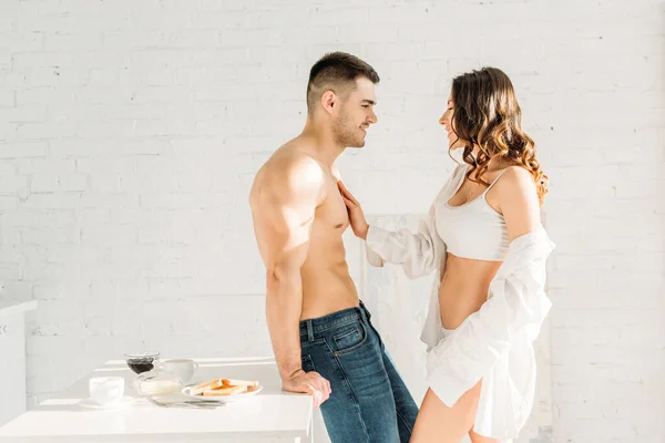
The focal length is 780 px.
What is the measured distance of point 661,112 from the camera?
150 inches

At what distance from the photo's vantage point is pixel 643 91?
3.81 m

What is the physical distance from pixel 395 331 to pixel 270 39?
1.54 meters

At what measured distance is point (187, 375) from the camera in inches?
86.6

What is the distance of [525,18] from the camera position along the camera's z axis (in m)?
3.79

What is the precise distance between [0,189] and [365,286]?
186 cm

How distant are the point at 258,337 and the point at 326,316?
1585 mm

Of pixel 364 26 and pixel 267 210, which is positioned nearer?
pixel 267 210

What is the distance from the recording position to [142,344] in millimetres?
3879

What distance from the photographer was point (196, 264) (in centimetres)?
388

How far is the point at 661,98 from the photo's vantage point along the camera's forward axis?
381 centimetres

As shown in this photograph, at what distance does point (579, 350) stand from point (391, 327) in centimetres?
94

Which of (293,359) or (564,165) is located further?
(564,165)

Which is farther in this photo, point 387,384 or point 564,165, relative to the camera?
point 564,165

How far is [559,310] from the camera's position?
12.6ft

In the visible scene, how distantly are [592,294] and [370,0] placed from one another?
1799 mm

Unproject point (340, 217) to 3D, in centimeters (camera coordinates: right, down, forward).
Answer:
(3, -1, 255)

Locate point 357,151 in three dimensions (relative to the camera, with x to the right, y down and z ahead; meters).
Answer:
(0.12, -0.34, 3.81)

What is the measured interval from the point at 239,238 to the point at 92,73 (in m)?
1.09

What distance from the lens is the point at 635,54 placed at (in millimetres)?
3799

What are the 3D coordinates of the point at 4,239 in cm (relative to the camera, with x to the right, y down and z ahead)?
(-163, 9, 389)
